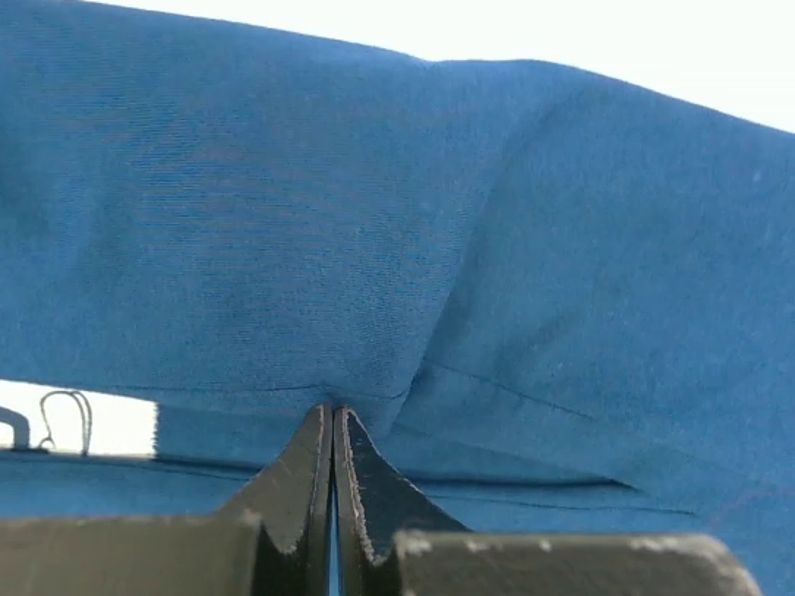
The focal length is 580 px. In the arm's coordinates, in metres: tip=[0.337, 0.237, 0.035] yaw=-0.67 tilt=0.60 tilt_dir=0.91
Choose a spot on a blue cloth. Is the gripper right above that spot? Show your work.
Blue cloth: at (236, 226)
Where the gripper would land: (333, 407)
Offset right in the image ≈ -0.024 m
Offset up in the image ≈ 0.049 m
Image right, in the arm's axes = (cos(yaw), sin(yaw)) = (cos(-0.67), sin(-0.67)) = (0.784, -0.621)
Image up, in the arm's axes = (-sin(yaw), cos(yaw)) = (0.621, 0.784)
Move = offset right · image right + offset up · image up = -0.024 · (0.784, -0.621) + 0.049 · (0.621, 0.784) = (0.012, 0.053) m
Goal = tip + move = (0.337, 0.237) + (0.012, 0.053) = (0.349, 0.290) m
Length of the move = √(0.012² + 0.053²) = 0.054 m
Lined up (within 0.02 m)? 0.054 ≥ 0.02, so no
